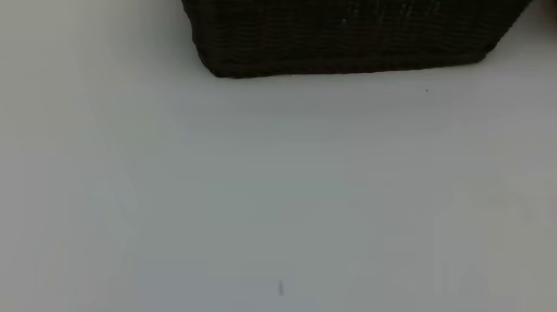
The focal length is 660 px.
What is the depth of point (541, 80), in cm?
53.7
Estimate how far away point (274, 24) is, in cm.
45.6
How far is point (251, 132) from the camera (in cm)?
50.5
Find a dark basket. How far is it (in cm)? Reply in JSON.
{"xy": [439, 14], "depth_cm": 45.4}
